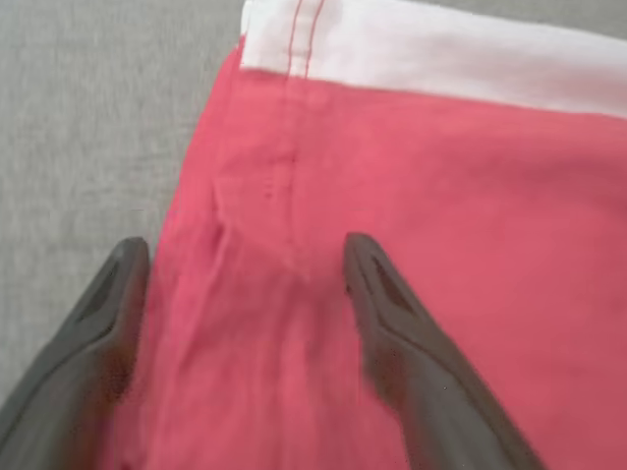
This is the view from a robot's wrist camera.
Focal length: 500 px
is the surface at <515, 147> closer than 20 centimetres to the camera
Yep.
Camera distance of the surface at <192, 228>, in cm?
Looking through the camera, the surface at <192, 228> is about 10.0 centimetres away.
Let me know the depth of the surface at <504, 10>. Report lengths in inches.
The surface at <504, 10> lies at roughly 6.7 inches from the camera.
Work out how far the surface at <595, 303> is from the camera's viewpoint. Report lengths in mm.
The surface at <595, 303> has a depth from the camera of 105 millimetres.
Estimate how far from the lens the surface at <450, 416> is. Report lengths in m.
The distance between the lens and the surface at <450, 416> is 0.070 metres.
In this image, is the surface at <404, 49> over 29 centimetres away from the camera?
Nope.
